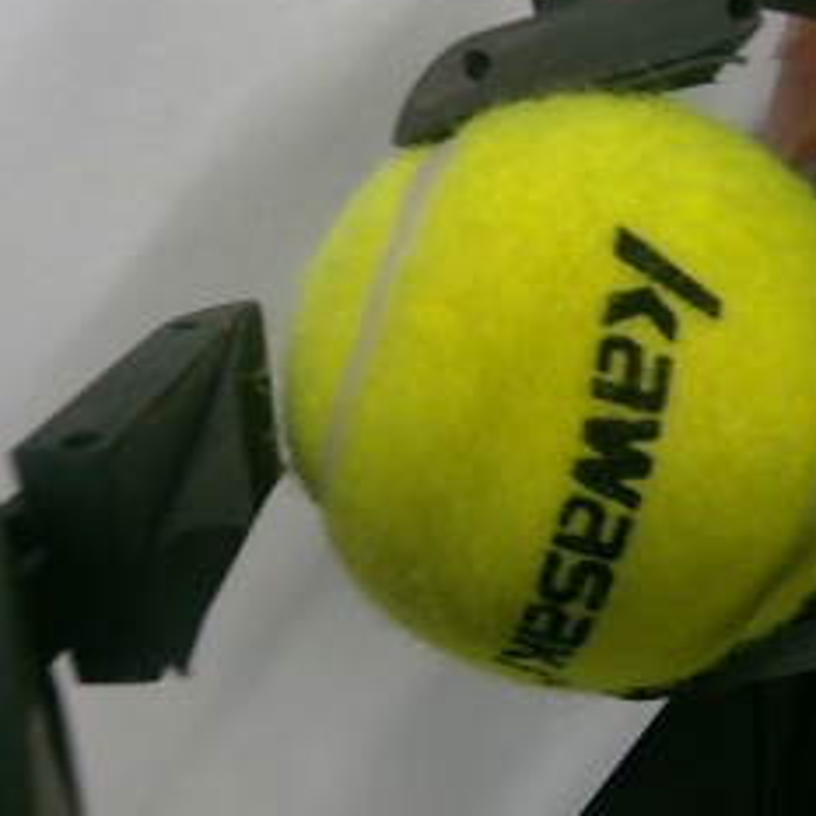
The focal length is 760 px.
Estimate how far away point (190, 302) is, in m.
0.156
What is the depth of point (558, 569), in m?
0.078
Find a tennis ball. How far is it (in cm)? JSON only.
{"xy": [590, 386], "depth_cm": 7.2}
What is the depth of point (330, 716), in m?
0.178
